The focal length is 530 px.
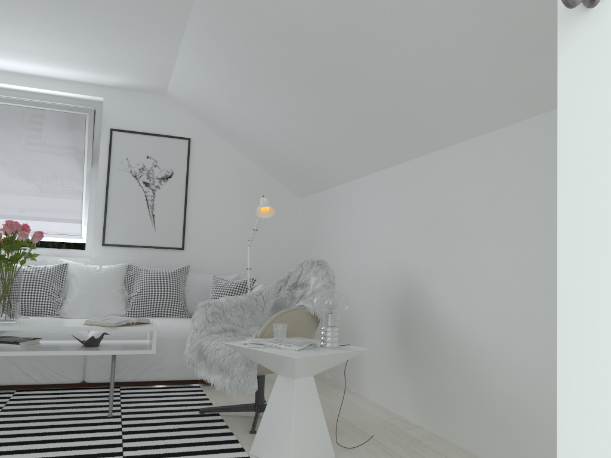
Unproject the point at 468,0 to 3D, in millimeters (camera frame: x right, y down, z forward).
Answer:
(633, -885, 2051)

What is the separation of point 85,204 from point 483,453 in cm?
405

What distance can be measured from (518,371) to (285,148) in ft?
8.88

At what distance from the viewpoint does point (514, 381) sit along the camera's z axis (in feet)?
7.94

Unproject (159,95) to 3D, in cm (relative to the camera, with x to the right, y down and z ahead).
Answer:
(-138, -126, 500)

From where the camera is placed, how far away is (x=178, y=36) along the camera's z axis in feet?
12.2

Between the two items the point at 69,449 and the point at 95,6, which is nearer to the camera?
the point at 69,449

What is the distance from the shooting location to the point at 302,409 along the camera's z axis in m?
2.45

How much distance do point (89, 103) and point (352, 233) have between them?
277 centimetres

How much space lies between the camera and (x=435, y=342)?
3.02 metres

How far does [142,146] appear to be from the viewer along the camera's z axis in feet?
16.1

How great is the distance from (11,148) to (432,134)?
12.1 feet

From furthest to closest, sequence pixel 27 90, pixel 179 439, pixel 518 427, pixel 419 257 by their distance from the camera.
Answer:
pixel 27 90 > pixel 419 257 > pixel 179 439 > pixel 518 427

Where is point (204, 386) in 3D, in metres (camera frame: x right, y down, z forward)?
(-0.75, 1.17, 3.94)

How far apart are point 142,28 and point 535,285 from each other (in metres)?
2.96

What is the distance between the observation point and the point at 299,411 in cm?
243

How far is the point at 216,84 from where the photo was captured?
162 inches

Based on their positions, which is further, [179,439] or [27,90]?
[27,90]

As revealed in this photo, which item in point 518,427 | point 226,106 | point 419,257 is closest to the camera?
point 518,427

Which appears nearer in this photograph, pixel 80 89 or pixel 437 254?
pixel 437 254

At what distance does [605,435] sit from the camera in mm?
413

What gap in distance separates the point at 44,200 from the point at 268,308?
2.73 metres

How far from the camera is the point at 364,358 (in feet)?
12.6
